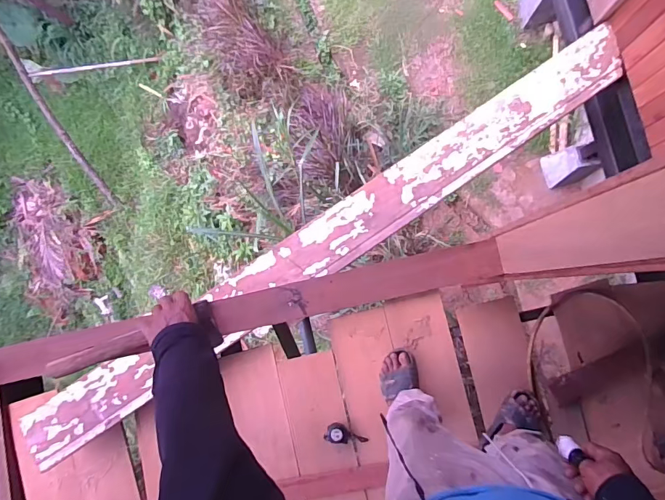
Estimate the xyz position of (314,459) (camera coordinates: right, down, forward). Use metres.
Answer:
(-0.059, 0.699, 1.403)

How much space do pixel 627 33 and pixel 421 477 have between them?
1.527 meters

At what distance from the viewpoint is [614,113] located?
153.1 cm

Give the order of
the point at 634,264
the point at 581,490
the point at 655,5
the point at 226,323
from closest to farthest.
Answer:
1. the point at 634,264
2. the point at 581,490
3. the point at 226,323
4. the point at 655,5

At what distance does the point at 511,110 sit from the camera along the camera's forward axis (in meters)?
1.439

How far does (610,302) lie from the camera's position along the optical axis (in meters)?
1.341

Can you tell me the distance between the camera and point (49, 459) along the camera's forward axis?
1.359 metres

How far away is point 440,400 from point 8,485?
157.9 cm

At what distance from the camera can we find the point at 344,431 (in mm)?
1408

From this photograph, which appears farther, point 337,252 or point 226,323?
point 337,252

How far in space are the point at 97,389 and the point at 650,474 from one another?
6.026 feet

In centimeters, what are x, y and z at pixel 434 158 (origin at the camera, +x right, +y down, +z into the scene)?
(34.7, -31.0, 142.9)

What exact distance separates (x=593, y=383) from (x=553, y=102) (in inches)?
36.83

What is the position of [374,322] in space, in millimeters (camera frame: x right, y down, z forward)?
(146, 248, 1445)

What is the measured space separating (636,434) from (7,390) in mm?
2172

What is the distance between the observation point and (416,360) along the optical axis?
55.98 inches

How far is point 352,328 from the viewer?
1.452 meters

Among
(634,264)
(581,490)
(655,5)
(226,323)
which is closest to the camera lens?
(634,264)

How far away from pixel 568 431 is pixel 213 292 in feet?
4.130

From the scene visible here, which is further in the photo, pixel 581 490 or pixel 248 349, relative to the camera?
pixel 248 349

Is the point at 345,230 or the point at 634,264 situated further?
the point at 345,230

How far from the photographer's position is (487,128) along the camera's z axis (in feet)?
4.674

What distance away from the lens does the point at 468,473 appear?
689 millimetres
